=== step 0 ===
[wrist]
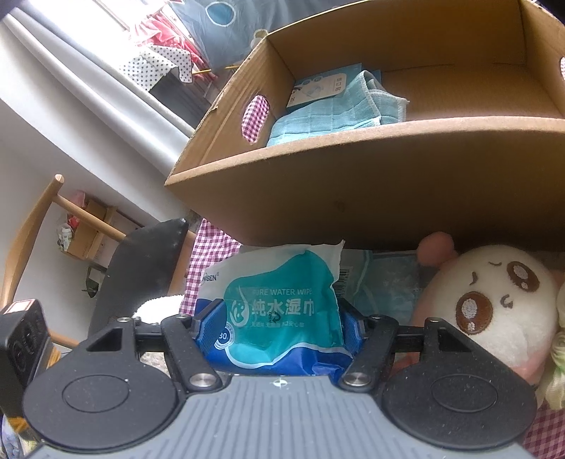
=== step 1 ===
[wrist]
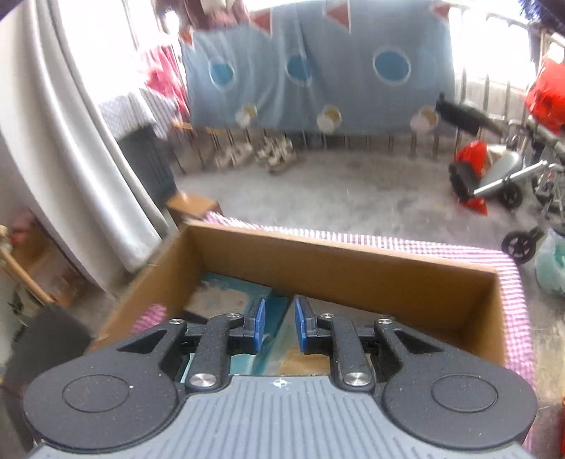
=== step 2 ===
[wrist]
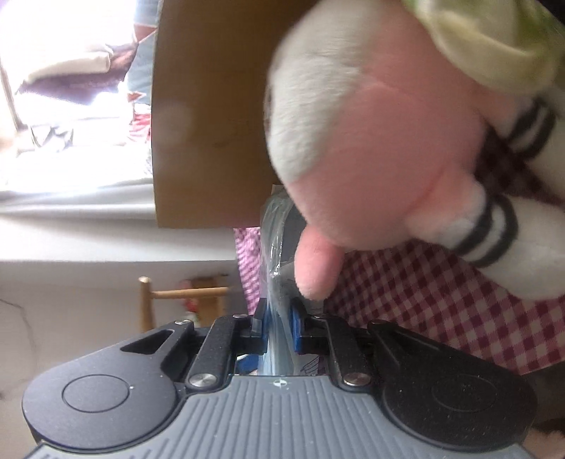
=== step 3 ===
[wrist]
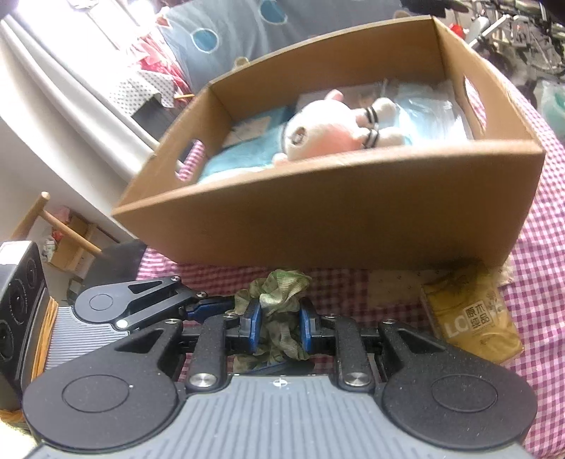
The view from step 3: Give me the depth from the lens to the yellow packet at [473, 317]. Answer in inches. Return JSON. {"value_in": 5.1}
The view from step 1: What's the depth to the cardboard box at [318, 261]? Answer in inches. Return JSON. {"value_in": 10.8}
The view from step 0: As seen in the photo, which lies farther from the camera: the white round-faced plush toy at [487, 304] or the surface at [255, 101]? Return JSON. {"value": "surface at [255, 101]"}
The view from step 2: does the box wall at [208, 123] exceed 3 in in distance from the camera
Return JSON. {"value": true}
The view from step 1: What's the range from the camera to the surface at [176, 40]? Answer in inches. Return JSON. {"value_in": 53.3}
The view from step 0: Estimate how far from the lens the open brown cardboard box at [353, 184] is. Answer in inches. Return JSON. {"value_in": 5.2}
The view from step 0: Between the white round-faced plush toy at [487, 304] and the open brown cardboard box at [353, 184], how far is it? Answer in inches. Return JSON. {"value_in": 3.5}
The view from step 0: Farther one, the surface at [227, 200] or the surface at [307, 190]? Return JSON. {"value": "surface at [227, 200]"}
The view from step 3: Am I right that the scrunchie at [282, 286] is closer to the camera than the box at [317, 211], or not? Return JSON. {"value": true}
